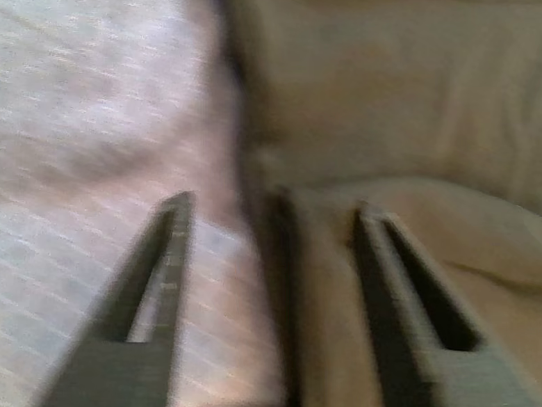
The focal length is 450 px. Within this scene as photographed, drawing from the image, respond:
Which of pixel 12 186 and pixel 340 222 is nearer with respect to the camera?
pixel 12 186

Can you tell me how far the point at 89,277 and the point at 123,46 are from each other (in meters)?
0.068

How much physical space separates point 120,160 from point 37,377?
0.065 meters

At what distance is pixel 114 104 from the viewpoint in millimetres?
129

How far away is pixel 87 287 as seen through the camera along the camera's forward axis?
4.84 inches

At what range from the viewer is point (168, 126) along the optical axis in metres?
0.141

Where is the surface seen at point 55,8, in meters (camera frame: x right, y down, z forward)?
(-0.058, -0.052, 0.118)

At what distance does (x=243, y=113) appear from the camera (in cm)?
15.0

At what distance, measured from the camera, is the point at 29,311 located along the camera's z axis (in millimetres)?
114

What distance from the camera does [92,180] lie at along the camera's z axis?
12.5 cm

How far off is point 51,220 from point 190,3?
8.0 cm

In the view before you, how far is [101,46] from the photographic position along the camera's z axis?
126mm

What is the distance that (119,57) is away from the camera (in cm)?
12.9

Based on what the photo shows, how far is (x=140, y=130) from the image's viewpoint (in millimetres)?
134

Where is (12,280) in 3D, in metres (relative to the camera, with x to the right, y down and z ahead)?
(-0.068, 0.020, 0.112)

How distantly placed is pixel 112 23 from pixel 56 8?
15 millimetres

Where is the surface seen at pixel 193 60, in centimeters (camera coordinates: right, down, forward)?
(-2.5, -4.6, 14.5)
